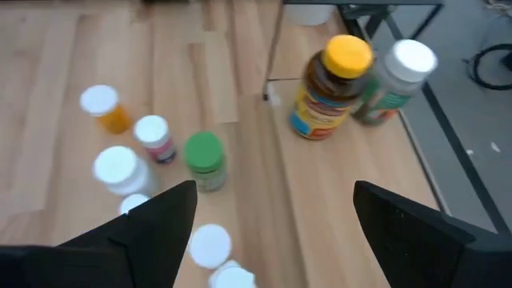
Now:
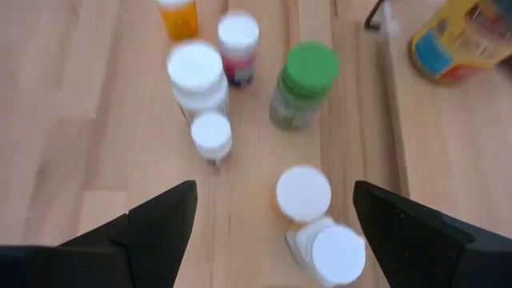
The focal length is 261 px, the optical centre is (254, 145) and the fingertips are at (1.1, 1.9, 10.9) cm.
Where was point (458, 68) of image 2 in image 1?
[316, 130]
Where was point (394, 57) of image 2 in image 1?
[277, 123]
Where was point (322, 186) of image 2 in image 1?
[224, 237]
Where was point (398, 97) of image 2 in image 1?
[283, 154]
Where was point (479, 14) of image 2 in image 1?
[309, 100]
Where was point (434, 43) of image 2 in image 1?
[297, 116]
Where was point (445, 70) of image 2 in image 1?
[309, 132]
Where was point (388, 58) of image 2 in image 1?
[274, 125]
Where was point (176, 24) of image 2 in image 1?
[111, 120]
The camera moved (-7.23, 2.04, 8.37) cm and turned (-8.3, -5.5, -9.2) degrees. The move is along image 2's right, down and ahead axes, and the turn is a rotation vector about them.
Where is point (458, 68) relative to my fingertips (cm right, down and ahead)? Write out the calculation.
Same point in image 1: (316, 130)
Lens distortion: small
Corrected for the turn = (316, 130) rotated by (8.3, 5.5, 9.2) degrees = (349, 103)
Parallax in x = 349 − 458 = -109 px
Pixels from centre = 349 − 254 = 95 px
Depth = (focal length × move right − pixels from centre × move ahead) ÷ parallax = (261 × (-7.23) − 95 × 8.37) ÷ (-109) = (-1887.03 − 795.15) ÷ (-109) = -2682.18 ÷ (-109) = 24.6 cm
Right of the camera ≈ 19.4 cm
Down from the camera ≈ -7.4 cm
Offset = (right, down, depth) − fingertips = (19.4, -7.4, 24.6) − (1.1, 1.9, 10.9) = (18.3, -9.3, 13.7) cm
Between the fingers? no
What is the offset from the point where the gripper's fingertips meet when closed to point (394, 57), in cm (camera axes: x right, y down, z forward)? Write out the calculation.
Same point in image 1: (277, 123)
Lens distortion: small
Corrected for the turn = (277, 123) rotated by (8.3, 5.5, 9.2) degrees = (310, 90)
Parallax in x = 310 − 394 = -84 px
Pixels from centre = 310 − 254 = 56 px
Depth = (focal length × move right − pixels from centre × move ahead) ÷ parallax = (261 × (-7.23) − 56 × 8.37) ÷ (-84) = (-1887.03 − 468.72) ÷ (-84) = -2355.75 ÷ (-84) = 28.0 cm
Right of the camera ≈ 15.1 cm
Down from the camera ≈ -9.6 cm
Offset = (right, down, depth) − fingertips = (15.1, -9.6, 28.0) − (1.1, 1.9, 10.9) = (14.0, -11.5, 17.1) cm
Between the fingers? no
